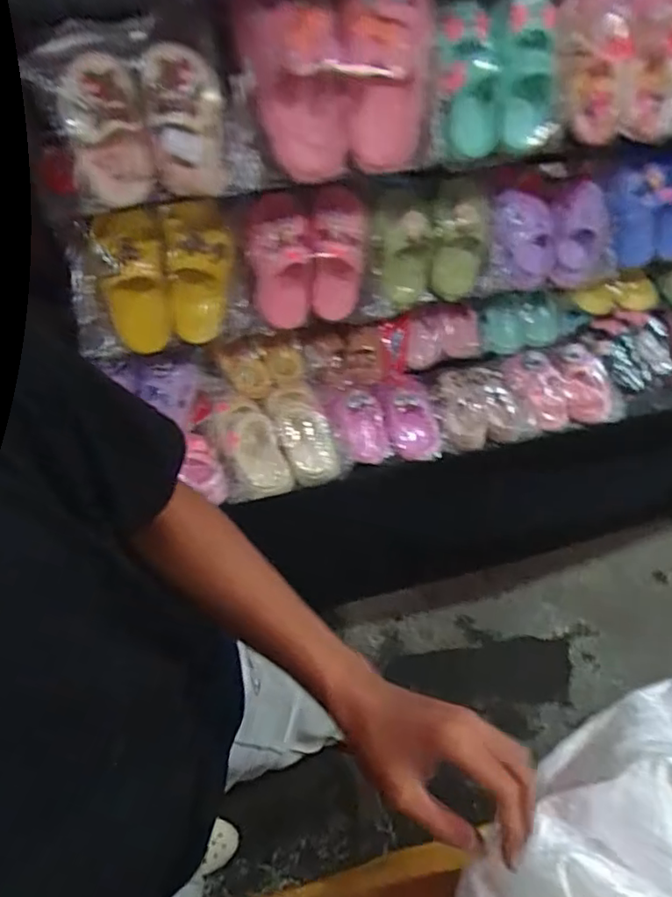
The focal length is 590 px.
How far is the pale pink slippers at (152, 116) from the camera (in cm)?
64.6
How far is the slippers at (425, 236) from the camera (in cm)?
91.1
